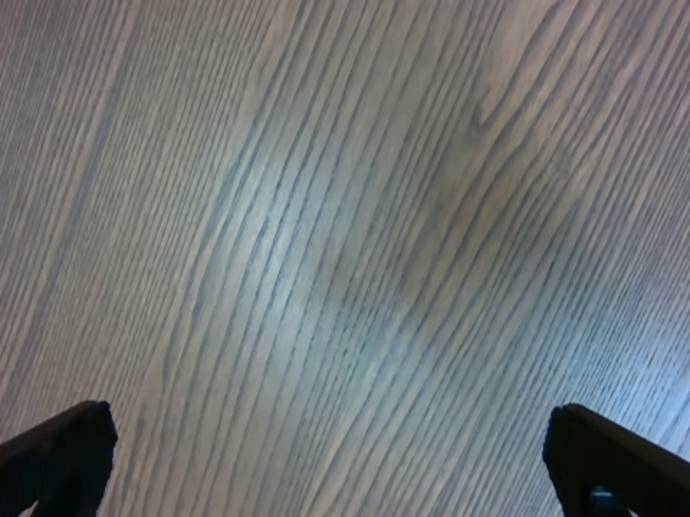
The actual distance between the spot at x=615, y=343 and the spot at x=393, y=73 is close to twenty centimetres.
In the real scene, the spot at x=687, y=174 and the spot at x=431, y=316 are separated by sixteen centimetres, point to point.
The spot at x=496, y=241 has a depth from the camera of twenty-seven centimetres.
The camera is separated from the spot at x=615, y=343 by twenty-seven centimetres.
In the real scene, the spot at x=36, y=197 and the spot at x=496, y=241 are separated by twenty-eight centimetres, point to point.
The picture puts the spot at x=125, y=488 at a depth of thirty centimetres.
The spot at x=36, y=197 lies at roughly twenty-nine centimetres from the camera.
